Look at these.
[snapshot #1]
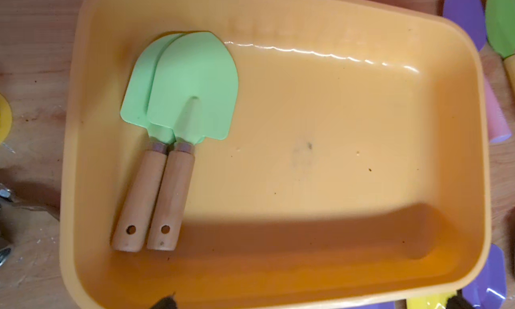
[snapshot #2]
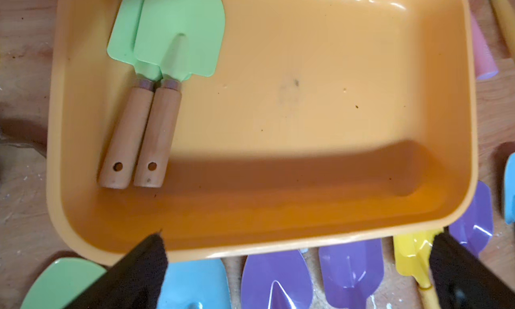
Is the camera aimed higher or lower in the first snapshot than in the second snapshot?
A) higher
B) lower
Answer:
A)
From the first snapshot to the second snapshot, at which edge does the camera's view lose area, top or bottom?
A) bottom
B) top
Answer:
B)
